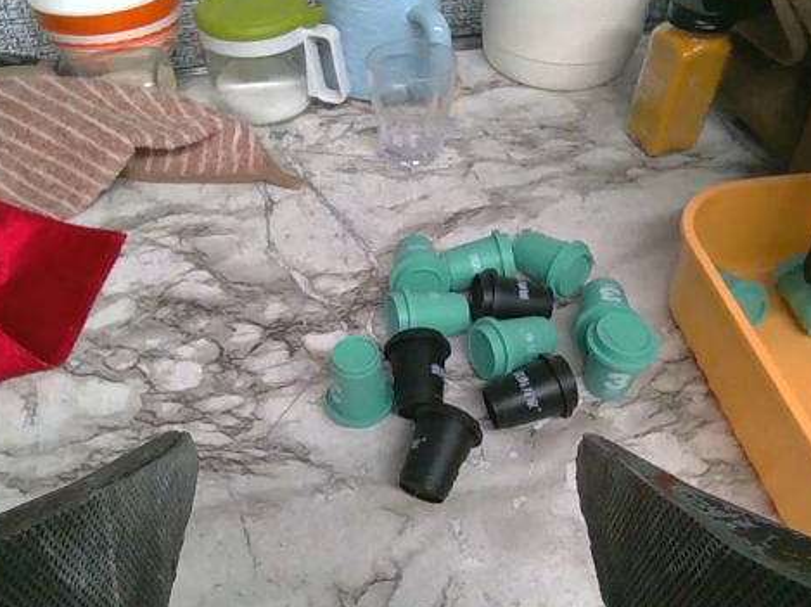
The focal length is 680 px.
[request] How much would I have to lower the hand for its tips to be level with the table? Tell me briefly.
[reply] The tips are 17.5 cm up.
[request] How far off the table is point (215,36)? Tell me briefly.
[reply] Its height is 7.2 cm.
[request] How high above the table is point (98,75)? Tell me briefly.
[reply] It's 5.0 cm up.
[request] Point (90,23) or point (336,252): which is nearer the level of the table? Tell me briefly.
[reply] Point (336,252) is lower.
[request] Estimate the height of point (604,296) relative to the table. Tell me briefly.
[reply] Its height is 2.9 cm.
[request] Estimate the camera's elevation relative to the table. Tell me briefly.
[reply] It's 30.3 cm up.
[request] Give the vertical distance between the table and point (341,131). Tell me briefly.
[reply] It's 0.0 cm up.
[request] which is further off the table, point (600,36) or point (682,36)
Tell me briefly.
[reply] It's point (682,36).
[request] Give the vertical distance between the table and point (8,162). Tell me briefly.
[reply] It's 2.9 cm up.
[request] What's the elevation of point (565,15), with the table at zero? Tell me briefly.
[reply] Its height is 6.2 cm.
